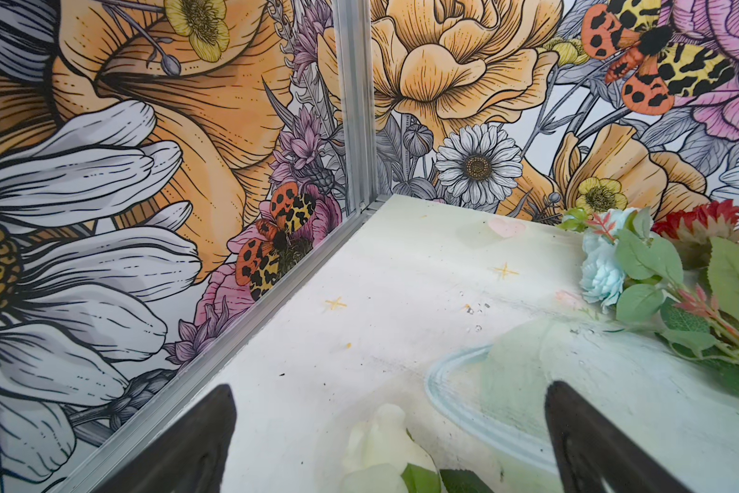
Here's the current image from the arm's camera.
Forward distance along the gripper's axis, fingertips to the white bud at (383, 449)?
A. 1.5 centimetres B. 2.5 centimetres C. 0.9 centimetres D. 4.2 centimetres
D
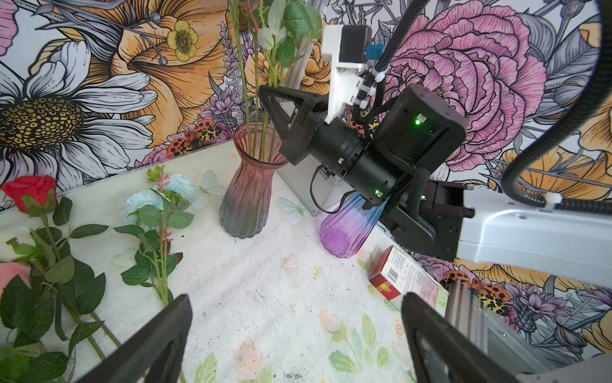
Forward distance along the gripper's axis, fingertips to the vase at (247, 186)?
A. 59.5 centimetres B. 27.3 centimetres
B
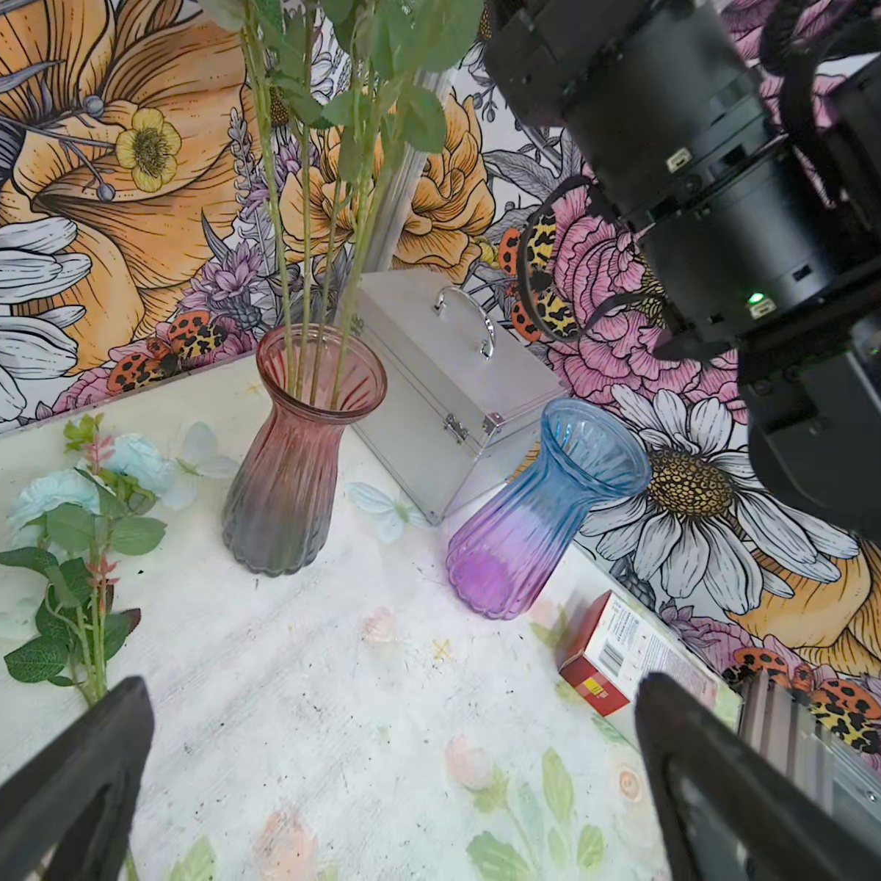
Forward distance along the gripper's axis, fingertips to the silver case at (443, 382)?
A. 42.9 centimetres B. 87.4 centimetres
A
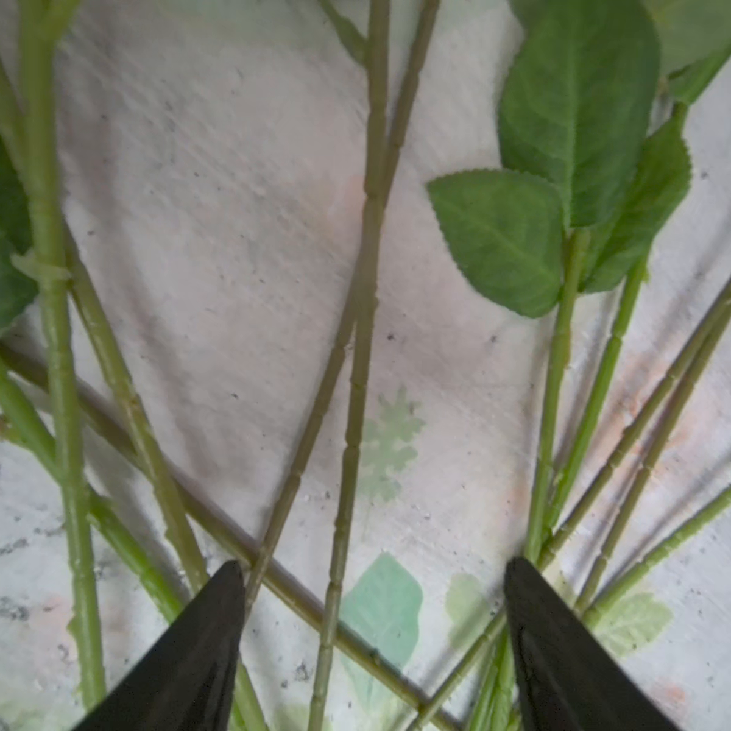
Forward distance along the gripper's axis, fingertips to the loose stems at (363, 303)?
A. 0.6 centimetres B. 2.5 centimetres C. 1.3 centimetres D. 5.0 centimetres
D
